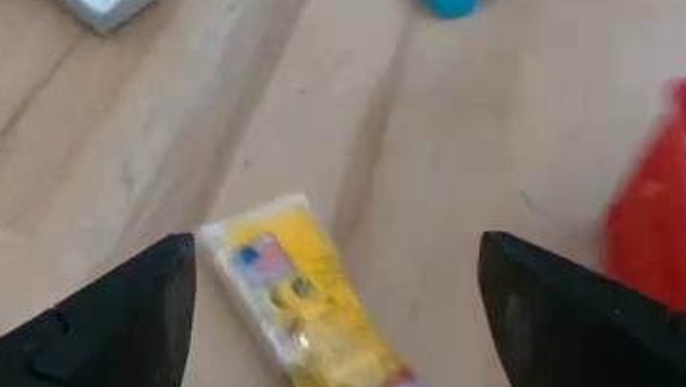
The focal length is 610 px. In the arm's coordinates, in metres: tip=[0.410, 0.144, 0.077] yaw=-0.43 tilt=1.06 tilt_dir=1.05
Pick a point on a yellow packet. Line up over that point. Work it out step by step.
Yellow packet: pixel (277, 260)
Spot straight below the gripper: (281, 372)
Gap right in the image ~ -0.002 m
Gap up in the image ~ 0.028 m
Image right, in the arm's axes = (cos(yaw), sin(yaw)) = (cos(-0.43), sin(-0.43)) = (0.909, -0.417)
Image up, in the arm's axes = (-sin(yaw), cos(yaw)) = (0.417, 0.909)
Move = gap right * image right + gap up * image up = -0.002 * (0.909, -0.417) + 0.028 * (0.417, 0.909) = (0.010, 0.026) m
Goal = tip + move = (0.410, 0.144) + (0.010, 0.026) = (0.420, 0.170) m
Distance to move = sqrt(0.010**2 + 0.026**2) = 0.028 m
Already lined up (within 0.02 m)? 0.028 >= 0.02, so no
